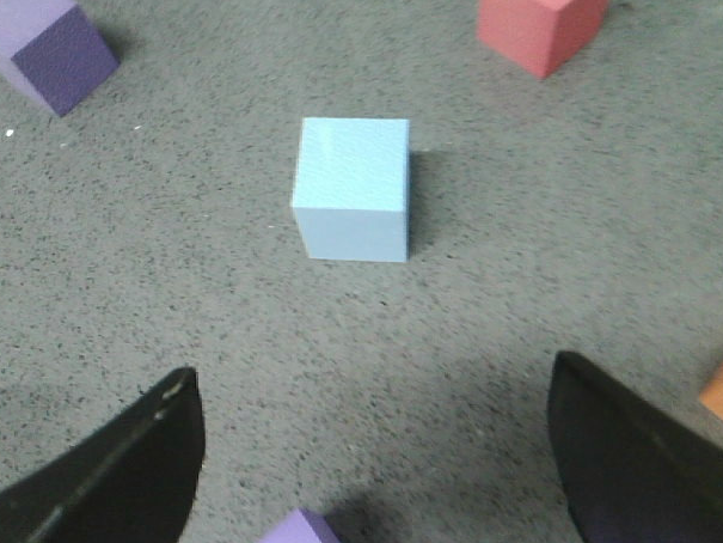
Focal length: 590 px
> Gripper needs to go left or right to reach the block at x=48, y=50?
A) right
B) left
B
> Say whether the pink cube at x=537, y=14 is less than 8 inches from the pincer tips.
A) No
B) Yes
A
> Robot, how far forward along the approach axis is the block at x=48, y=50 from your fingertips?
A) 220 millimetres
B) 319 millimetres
B
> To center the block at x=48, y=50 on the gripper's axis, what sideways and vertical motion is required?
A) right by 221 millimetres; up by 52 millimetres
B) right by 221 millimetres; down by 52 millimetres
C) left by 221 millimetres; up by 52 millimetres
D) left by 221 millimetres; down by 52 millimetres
C
